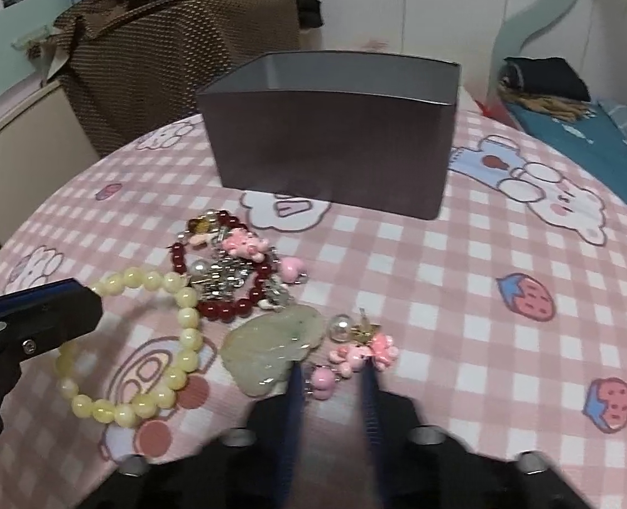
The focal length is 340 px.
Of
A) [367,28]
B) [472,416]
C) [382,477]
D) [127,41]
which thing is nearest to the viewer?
[382,477]

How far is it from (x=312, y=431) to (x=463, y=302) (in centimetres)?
8.7

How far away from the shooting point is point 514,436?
0.099 m

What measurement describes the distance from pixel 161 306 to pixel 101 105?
89.1 centimetres

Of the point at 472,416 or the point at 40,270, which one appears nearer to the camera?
the point at 472,416

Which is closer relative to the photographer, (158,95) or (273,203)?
(273,203)

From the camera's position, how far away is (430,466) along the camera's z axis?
63 millimetres

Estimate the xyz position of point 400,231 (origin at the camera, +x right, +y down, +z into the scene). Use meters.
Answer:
(0.046, -0.013, 0.180)

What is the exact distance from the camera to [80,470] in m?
0.101

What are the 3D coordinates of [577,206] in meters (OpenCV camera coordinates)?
(0.181, -0.039, 0.187)

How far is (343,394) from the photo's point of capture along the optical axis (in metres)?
0.122

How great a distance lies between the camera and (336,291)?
0.512 feet

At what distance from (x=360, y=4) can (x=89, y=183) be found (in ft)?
4.260

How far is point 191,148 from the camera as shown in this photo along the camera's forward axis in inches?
11.00

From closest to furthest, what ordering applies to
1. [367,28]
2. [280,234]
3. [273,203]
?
[280,234], [273,203], [367,28]

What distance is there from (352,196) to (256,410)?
0.136 m

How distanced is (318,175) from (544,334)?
0.473 ft

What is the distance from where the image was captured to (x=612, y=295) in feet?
0.445

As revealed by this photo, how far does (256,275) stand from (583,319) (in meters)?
0.163

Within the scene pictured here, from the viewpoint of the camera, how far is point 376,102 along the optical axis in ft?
0.483

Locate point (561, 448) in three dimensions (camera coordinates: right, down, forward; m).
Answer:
(0.096, 0.072, 0.091)

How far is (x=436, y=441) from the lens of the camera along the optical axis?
0.068 meters

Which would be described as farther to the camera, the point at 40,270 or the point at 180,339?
the point at 40,270
